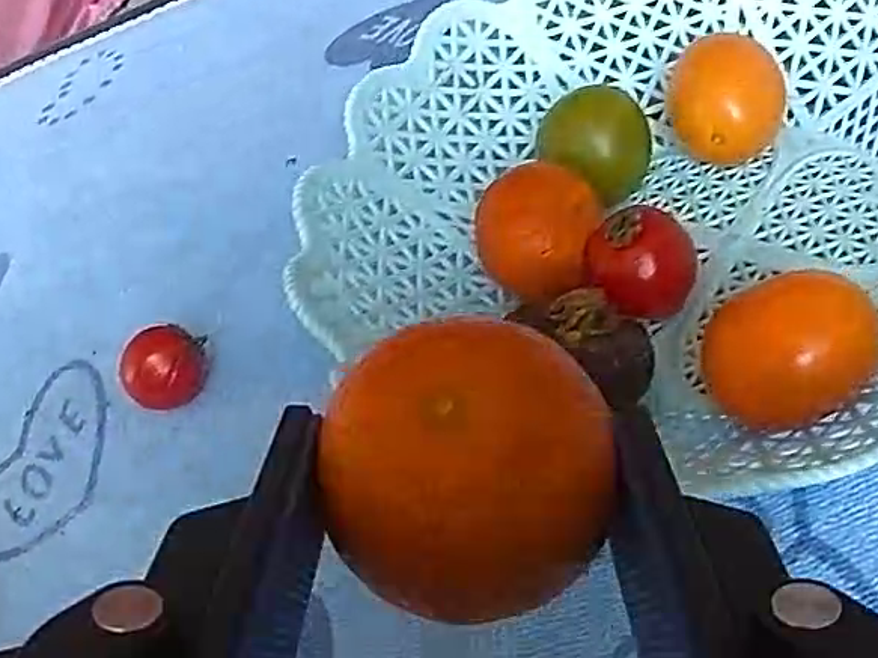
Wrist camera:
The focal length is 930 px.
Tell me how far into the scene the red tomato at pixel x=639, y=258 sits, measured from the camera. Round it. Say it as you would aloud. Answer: twenty-three centimetres
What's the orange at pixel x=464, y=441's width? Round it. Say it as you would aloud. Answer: four centimetres
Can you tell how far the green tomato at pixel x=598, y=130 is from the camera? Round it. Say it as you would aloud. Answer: twenty-six centimetres
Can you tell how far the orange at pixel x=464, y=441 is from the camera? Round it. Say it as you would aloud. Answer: ten centimetres
